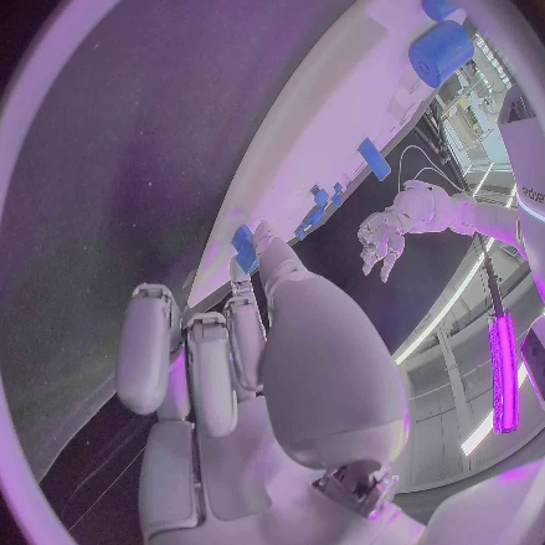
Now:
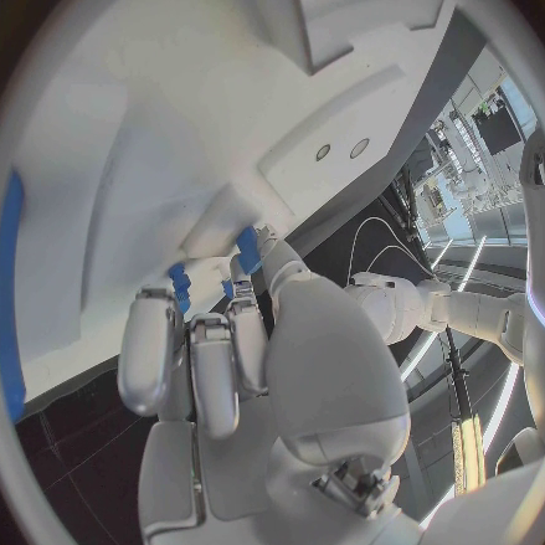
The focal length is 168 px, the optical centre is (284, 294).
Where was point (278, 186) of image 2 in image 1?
[376, 142]
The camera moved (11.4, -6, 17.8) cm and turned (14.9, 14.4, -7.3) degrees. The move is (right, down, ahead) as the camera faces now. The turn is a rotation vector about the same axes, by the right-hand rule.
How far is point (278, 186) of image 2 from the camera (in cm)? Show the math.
Match in image 1: (376, 142)
Lens distortion: too large to triangulate
Estimated depth ≈ 10.7 cm
